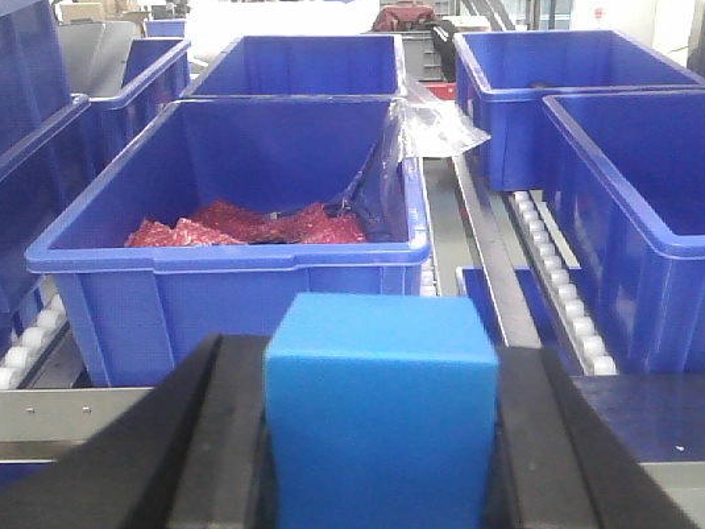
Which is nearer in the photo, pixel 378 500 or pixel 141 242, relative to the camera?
pixel 378 500

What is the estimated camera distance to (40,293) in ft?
2.629

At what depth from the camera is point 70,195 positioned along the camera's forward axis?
88.7cm

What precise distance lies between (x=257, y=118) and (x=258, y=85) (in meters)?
0.434

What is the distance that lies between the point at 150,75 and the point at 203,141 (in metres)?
0.217

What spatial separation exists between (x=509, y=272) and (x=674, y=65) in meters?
0.549

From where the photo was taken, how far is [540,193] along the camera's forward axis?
1.019 m

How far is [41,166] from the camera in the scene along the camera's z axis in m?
0.825

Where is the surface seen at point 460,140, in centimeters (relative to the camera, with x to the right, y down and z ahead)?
(12.6, -14.5, 75.5)

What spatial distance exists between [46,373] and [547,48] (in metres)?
1.077

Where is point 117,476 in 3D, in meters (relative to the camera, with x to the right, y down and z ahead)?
(-0.027, 0.025, 0.077)

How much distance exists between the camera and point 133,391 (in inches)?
24.71

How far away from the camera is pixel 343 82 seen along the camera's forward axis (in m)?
1.317

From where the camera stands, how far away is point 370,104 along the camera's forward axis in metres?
0.934

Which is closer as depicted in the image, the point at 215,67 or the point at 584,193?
the point at 584,193

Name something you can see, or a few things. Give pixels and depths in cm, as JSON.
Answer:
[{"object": "shelf", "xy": [479, 242], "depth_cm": 84.5}, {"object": "blue block", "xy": [380, 421], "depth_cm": 9.5}]

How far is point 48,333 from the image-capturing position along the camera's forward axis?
0.762 metres

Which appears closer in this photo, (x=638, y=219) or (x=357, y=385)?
(x=357, y=385)
